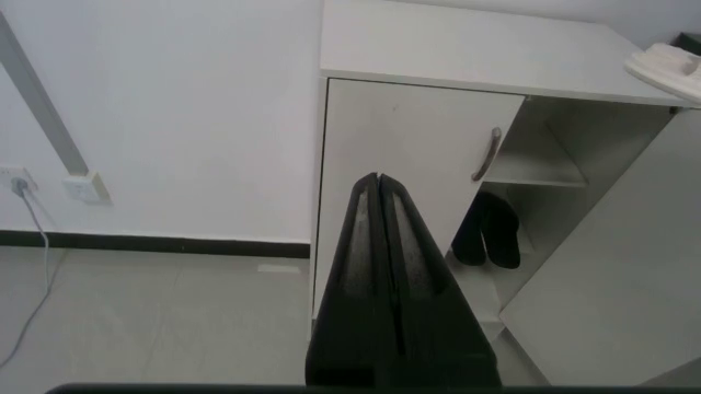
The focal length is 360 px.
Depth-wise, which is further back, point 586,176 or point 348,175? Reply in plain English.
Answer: Point 586,176 is further away.
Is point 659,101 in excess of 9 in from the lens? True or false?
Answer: True.
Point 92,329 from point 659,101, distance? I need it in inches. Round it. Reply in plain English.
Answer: Around 47 in.
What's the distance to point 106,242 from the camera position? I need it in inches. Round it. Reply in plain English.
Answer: 40 in or so.
